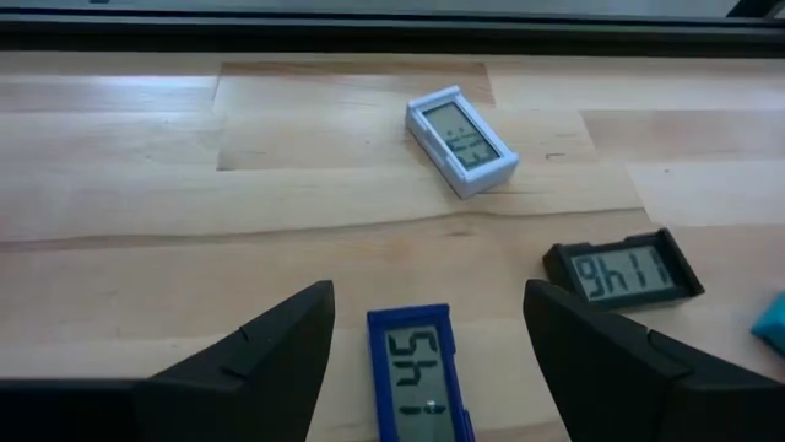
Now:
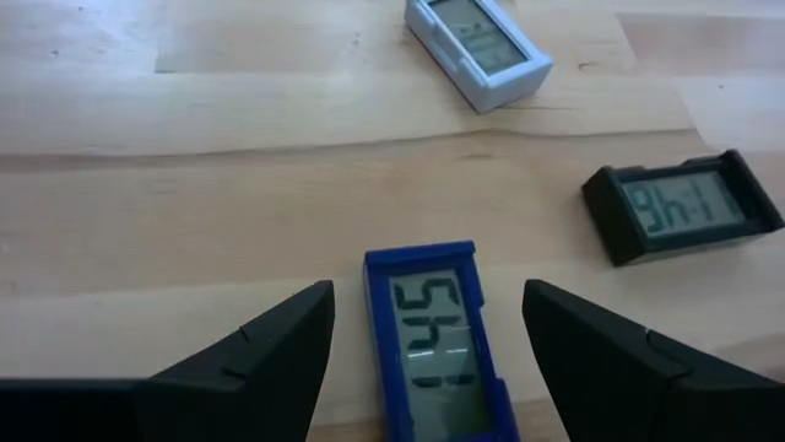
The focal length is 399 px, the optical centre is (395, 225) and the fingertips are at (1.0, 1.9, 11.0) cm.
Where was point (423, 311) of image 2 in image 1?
[409, 357]
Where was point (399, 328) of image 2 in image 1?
[390, 369]
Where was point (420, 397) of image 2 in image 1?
[404, 421]
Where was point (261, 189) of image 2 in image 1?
[292, 261]
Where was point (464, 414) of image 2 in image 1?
[437, 436]
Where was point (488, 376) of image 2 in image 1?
[457, 407]
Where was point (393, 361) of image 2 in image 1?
[385, 394]
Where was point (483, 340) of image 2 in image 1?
[454, 380]
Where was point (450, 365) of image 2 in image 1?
[428, 398]
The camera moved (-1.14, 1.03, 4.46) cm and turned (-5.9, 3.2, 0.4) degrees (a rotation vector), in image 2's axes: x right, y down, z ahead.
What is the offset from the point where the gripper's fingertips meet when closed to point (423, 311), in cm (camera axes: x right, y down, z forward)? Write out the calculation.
Match in image 1: (409, 357)
Lens distortion: small
Without the rotation = (409, 357) rotated by (5.9, -3.2, -0.4) degrees = (387, 313)
Shift in x = 387 - 423 = -36 px
Pixels from centre = 387 - 395 = -8 px
Depth = (focal length · move right - pixels from centre · move ahead) / shift = (399 · (-1.14) - (-8) · 4.46) / (-36) = (-454.86 - (-35.68)) / (-36) = -419.18 / (-36) = 11.6 cm
Right of the camera = (x - centre x) · depth / focal length = (423 - 395) · 11.6 / 399 = 0.8 cm
Down from the camera = (y - centre y) · depth / focal length = (311 - 225) · 11.6 / 399 = 2.5 cm
Offset = (right, down, depth) - fingertips = (0.8, 2.5, 11.6) - (1.0, 1.9, 11.0) = (-0.2, 0.6, 0.6) cm
Is that point where the fingertips would close? yes
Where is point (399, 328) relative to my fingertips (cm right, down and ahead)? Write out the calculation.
Match in image 1: (390, 369)
Lens distortion: small
Without the rotation = (390, 369) rotated by (5.9, -3.2, -0.4) degrees = (369, 324)
Shift in x = 369 - 399 = -30 px
Pixels from centre = 369 - 395 = -26 px
Depth = (focal length · move right - pixels from centre · move ahead) / shift = (399 · (-1.14) - (-26) · 4.46) / (-30) = (-454.86 - (-115.96)) / (-30) = -338.9 / (-30) = 11.3 cm
Right of the camera = (x - centre x) · depth / focal length = (399 - 395) · 11.3 / 399 = 0.1 cm
Down from the camera = (y - centre y) · depth / focal length = (328 - 225) · 11.3 / 399 = 2.9 cm
Offset = (right, down, depth) - fingertips = (0.1, 2.9, 11.3) - (1.0, 1.9, 11.0) = (-0.9, 1.0, 0.3) cm
Is that point where the fingertips would close? maybe
